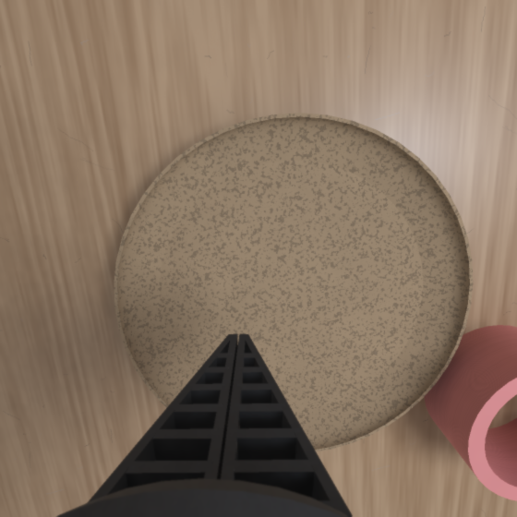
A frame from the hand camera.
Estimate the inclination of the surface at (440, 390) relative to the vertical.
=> 0°
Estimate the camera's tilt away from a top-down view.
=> 13°
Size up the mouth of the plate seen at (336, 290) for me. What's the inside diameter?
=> 0.215 m
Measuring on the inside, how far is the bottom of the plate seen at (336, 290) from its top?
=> 0.014 m
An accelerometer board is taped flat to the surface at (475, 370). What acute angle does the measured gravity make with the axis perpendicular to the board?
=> 90°
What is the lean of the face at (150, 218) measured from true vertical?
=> 60°
